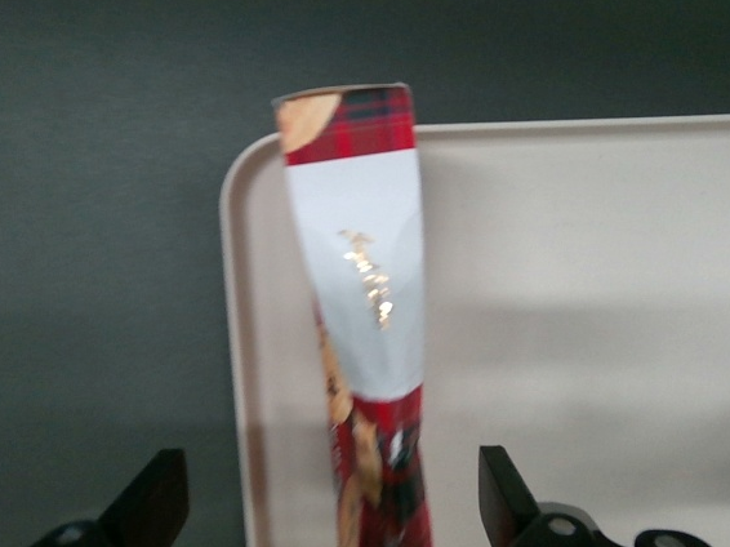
**Question:** Measure how far the red cookie box seen at (363,360) and the spot at (544,165) are from each other. (Unit: mm) Answer in JSON.
**Answer:** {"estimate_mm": 154}

**Question:** Is it the spot at (434,225) or the spot at (295,188) that's farther from the camera? Answer in JSON.
**Answer:** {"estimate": "spot at (434,225)"}

**Question:** I need to know which is nearer the camera, the spot at (430,336) or the red cookie box seen at (363,360). Answer in JSON.
**Answer:** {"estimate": "red cookie box seen at (363,360)"}

**Question:** Who's closer to the camera, the spot at (498,475) or the spot at (573,29)? Answer in JSON.
**Answer:** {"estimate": "spot at (498,475)"}

**Question:** Tell me the distance from the camera to the spot at (653,329). (Unit: mm) Answer in JSON.
**Answer:** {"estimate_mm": 257}

